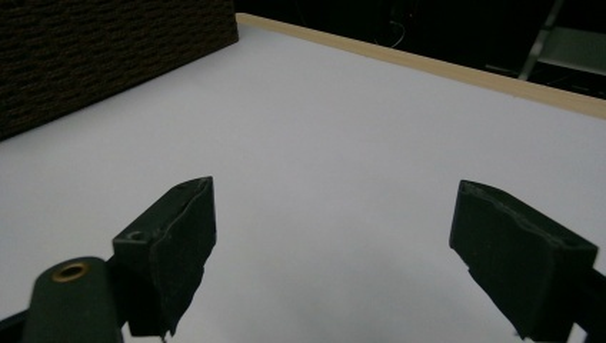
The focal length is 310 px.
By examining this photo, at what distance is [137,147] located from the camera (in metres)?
0.321

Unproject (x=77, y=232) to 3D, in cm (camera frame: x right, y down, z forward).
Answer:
(-17.9, 4.9, 24.6)

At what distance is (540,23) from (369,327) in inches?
66.99

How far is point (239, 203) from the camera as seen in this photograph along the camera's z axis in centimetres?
25.9

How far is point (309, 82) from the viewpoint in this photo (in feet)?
1.330

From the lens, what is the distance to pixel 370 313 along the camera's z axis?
0.188 m

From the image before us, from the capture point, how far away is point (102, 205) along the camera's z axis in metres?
0.265

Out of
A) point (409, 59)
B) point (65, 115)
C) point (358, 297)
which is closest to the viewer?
point (358, 297)

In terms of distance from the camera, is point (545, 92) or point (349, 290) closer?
point (349, 290)

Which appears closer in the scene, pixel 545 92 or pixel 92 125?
pixel 92 125

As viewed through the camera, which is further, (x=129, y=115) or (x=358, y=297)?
(x=129, y=115)

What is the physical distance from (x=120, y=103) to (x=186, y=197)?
376mm

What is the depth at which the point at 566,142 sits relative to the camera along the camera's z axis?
29.3 cm

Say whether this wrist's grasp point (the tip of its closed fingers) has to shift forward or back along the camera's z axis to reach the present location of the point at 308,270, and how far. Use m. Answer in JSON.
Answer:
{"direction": "forward", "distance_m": 0.099}

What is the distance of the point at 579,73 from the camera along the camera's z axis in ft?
4.849

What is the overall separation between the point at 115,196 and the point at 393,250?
0.780ft

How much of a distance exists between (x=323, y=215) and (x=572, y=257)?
187 millimetres

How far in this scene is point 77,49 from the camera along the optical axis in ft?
1.141

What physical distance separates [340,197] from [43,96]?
348mm

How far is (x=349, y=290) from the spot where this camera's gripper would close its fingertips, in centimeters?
11.4

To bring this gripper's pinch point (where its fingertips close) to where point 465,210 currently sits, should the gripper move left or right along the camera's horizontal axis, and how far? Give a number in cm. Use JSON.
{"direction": "right", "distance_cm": 3.9}

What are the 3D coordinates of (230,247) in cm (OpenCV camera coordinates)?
(-5.2, 5.6, 22.8)

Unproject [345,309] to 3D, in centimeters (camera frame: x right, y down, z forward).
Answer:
(2.6, 8.5, 19.1)

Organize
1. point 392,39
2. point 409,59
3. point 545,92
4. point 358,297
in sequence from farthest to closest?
point 392,39 → point 409,59 → point 545,92 → point 358,297

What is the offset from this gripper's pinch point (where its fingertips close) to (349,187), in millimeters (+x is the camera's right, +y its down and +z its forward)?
(31, 8, 152)

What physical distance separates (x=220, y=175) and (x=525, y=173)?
0.877ft

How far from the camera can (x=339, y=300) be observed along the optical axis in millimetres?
195
